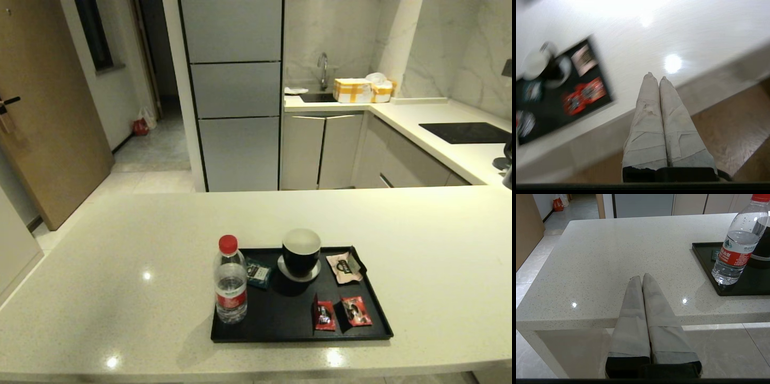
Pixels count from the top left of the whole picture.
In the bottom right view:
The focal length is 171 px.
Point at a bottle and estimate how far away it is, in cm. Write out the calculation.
Location: (738, 244)
Endpoints: (728, 230), (756, 245)
Apparent size = √((756 - 728)² + (245 - 230)²) = 32 px
Physical size ≈ 6.5 cm
Distance = focal length × physical size / apparent size = 171 × 6.5 / 32 = 34.7 cm
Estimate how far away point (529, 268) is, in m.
2.057
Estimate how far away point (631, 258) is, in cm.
55.2
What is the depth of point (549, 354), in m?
0.488
